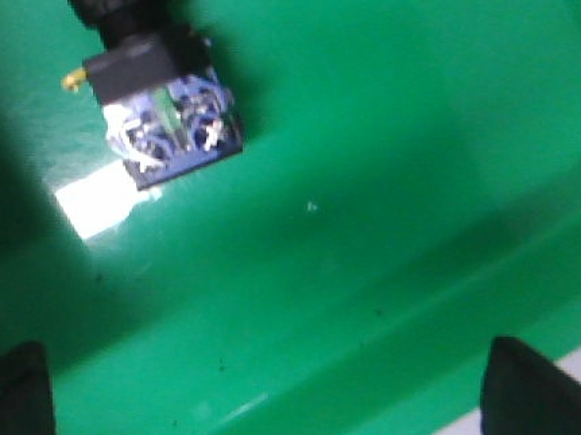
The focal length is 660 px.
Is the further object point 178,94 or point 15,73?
point 15,73

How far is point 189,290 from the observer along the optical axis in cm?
21.8

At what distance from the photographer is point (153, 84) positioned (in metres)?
0.18

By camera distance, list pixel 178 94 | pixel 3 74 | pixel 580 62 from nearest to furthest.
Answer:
pixel 178 94 < pixel 3 74 < pixel 580 62

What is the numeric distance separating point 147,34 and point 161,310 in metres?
0.09

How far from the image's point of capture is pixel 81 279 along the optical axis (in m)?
0.21

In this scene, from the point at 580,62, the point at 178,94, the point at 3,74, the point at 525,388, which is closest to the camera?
the point at 525,388

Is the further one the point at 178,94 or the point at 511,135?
the point at 511,135

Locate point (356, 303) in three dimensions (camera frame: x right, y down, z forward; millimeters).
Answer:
(22, 29, 224)

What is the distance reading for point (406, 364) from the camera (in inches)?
8.29

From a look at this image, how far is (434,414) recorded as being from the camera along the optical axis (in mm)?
200

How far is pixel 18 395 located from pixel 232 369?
13.2 centimetres

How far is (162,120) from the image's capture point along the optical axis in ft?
0.60

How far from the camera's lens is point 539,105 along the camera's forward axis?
0.22m

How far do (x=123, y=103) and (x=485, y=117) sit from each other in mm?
118

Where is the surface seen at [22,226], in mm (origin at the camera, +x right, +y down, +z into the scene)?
(-85, 3, 208)

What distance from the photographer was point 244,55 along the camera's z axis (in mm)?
212

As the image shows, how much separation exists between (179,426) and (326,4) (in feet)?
0.48

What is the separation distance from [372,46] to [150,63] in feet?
0.25

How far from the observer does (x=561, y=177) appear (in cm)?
22.7

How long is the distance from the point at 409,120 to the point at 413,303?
2.41 inches

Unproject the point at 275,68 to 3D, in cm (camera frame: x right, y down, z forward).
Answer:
(-0.5, -4.8, 21.4)
